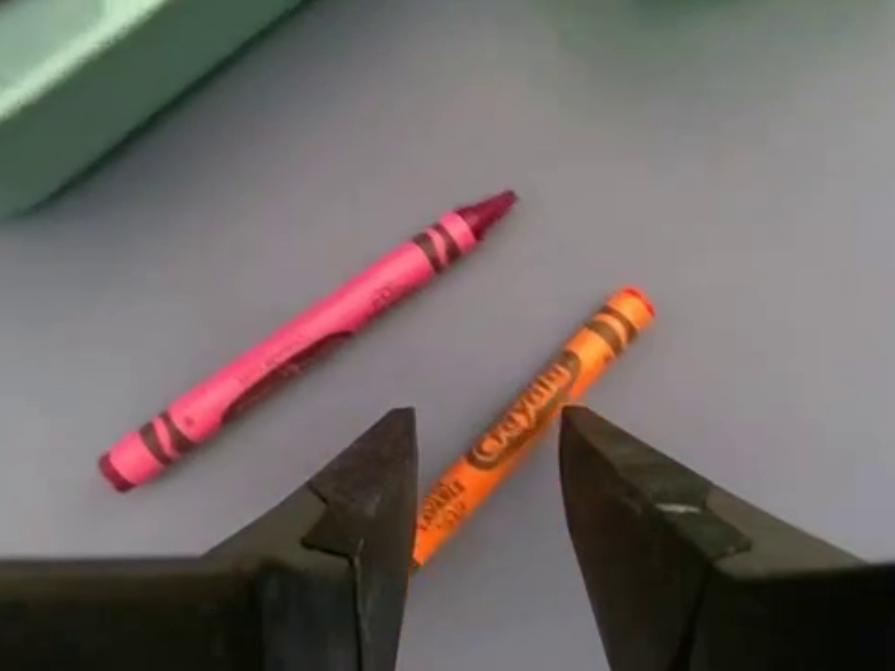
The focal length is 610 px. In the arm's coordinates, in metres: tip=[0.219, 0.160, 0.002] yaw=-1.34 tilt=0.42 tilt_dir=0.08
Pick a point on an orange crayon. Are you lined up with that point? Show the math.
Orange crayon: at (481, 468)
Where the gripper would land: (487, 432)
Error right in the image ≈ -0.002 m
Error up in the image ≈ -0.007 m
Image right, in the arm's axes = (cos(yaw), sin(yaw)) = (cos(-1.34), sin(-1.34)) = (0.229, -0.973)
Image up, in the arm's axes = (-sin(yaw), cos(yaw)) = (0.973, 0.229)
Move = error right × image right + error up × image up = -0.002 × (0.229, -0.973) + (-0.007) × (0.973, 0.229) = (-0.007, 0.000) m
Target = tip + move = (0.219, 0.160) + (-0.007, 0.000) = (0.212, 0.160) m
Distance to move = √((-0.007)² + 0.000²) = 0.007 m
Lined up (within 0.02 m)? 0.007 < 0.02, so yes
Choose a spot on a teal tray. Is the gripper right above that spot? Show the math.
Teal tray: at (21, 109)
Where the gripper would land: (487, 432)
Error right in the image ≈ -0.072 m
Error up in the image ≈ 0.050 m
Image right, in the arm's axes = (cos(yaw), sin(yaw)) = (cos(-1.34), sin(-1.34)) = (0.229, -0.973)
Image up, in the arm's axes = (-sin(yaw), cos(yaw)) = (0.973, 0.229)
Move = error right × image right + error up × image up = -0.072 × (0.229, -0.973) + 0.050 × (0.973, 0.229) = (0.032, 0.082) m
Target = tip + move = (0.219, 0.160) + (0.032, 0.082) = (0.251, 0.242) m
Distance to move = √(0.032² + 0.082²) = 0.088 m
Lined up (within 0.02 m)? 0.088 ≥ 0.02, so no
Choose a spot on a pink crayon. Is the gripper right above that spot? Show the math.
Pink crayon: at (275, 362)
Where the gripper would land: (487, 432)
Error right in the image ≈ -0.041 m
Error up in the image ≈ 0.014 m
Image right, in the arm's axes = (cos(yaw), sin(yaw)) = (cos(-1.34), sin(-1.34)) = (0.229, -0.973)
Image up, in the arm's axes = (-sin(yaw), cos(yaw)) = (0.973, 0.229)
Move = error right × image right + error up × image up = -0.041 × (0.229, -0.973) + 0.014 × (0.973, 0.229) = (0.004, 0.043) m
Target = tip + move = (0.219, 0.160) + (0.004, 0.043) = (0.223, 0.203) m
Distance to move = √(0.004² + 0.043²) = 0.043 m
Lined up (within 0.02 m)? 0.043 ≥ 0.02, so no
